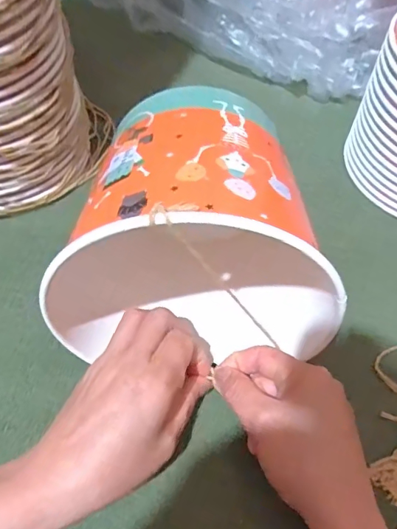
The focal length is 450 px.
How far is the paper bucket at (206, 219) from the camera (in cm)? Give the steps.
Opposite edges: (38, 288), (345, 288)
Actual span ~ 19.9 cm
Span in pixels = 345 - 38 = 307 px
Depth = focal length * actual span / span in pixels = 450 * 19.9 / 307 = 29.2 cm
